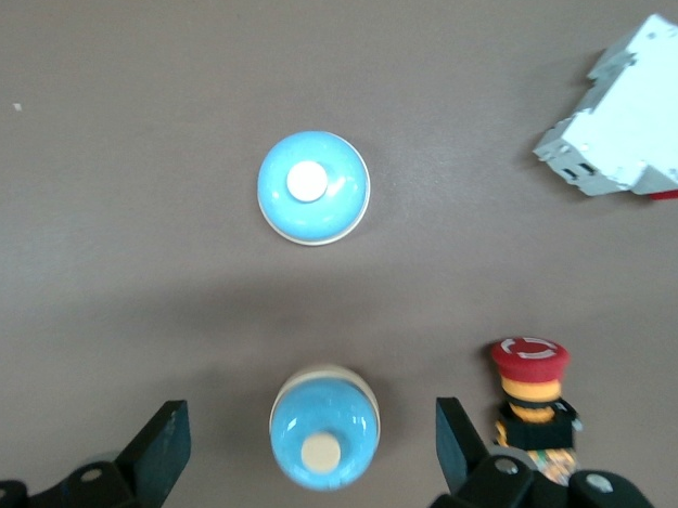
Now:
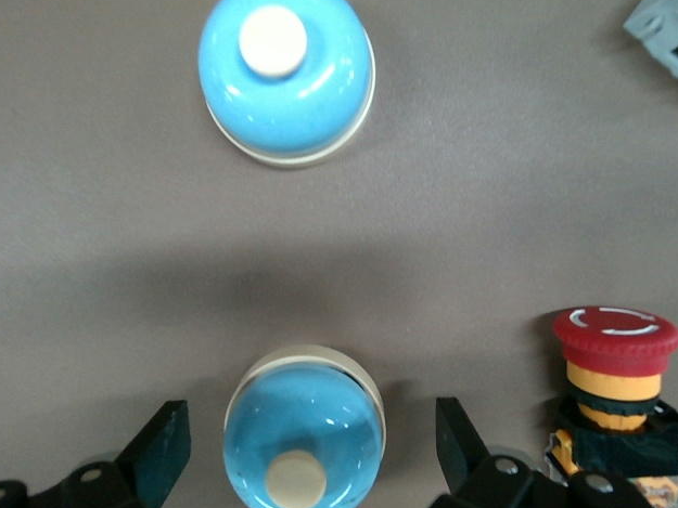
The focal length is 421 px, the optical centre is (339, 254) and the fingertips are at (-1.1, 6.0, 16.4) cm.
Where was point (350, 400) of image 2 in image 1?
[356, 401]
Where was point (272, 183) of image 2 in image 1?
[302, 255]
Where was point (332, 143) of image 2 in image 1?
[342, 233]
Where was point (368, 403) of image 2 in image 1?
[367, 404]
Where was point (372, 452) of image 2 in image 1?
[370, 436]
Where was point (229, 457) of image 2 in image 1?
[276, 438]
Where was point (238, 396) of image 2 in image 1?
[281, 397]
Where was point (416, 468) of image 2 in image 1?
[396, 447]
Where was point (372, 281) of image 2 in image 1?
[370, 321]
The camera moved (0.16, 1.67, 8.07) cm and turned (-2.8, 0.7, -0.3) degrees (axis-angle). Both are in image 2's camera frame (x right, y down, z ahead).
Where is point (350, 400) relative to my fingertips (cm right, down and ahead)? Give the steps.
Match in image 1: (356, 401)
Lens distortion: small, but the parallax is too slight for a reliable depth
Estimated depth ≈ 14.8 cm
Right of the camera = (x − centre x) × depth / focal length = (350 − 339) × 14.8 / 421 = 0.4 cm
Down from the camera = (y − centre y) × depth / focal length = (400 − 254) × 14.8 / 421 = 5.1 cm
Offset = (right, down, depth) − fingertips = (0.4, 5.1, 14.8) − (-1.1, 6.0, 16.4) = (1.5, -0.9, -1.6) cm
Is that point where the fingertips would close? yes
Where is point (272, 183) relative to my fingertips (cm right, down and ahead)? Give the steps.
Match in image 1: (302, 255)
Lens distortion: small
Corrected for the turn = (302, 255) rotated by (2.8, -0.7, 0.3) degrees = (297, 234)
Shift in y = 234 − 183 = 51 px
Pixels from centre = 234 − 254 = -20 px
Depth = (focal length × move down − pixels from centre × move ahead) / shift = (421 × 1.67 − (-20) × 8.07) / 51 = (703.07 − (-161.4)) / 51 = 864.47 / 51 = 17.0 cm
Right of the camera = (x − centre x) × depth / focal length = (272 − 339) × 17.0 / 421 = -2.7 cm
Down from the camera = (y − centre y) × depth / focal length = (183 − 254) × 17.0 / 421 = -2.9 cm
Offset = (right, down, depth) − fingertips = (-2.7, -2.9, 17.0) − (-1.1, 6.0, 16.4) = (-1.6, -8.9, 0.6) cm
Is that point where the fingertips would close? no
